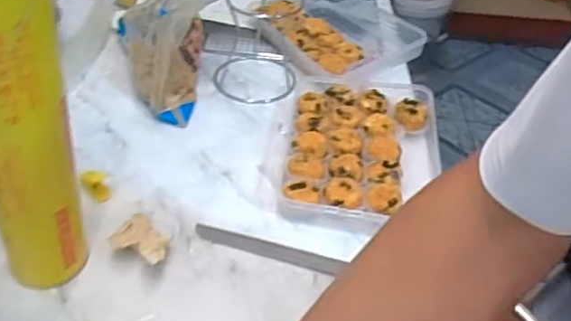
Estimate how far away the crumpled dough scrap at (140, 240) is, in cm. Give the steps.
Edge pixels: (123, 223), (161, 261)
Physical size ≈ 6.5 cm
Apparent size = √((161 − 123)² + (261 − 223)²) = 54 px
Focal length ≈ 610 px
Distance from the camera = focal length × physical size / apparent size = 610 × 6.5 / 54 = 73.4 cm
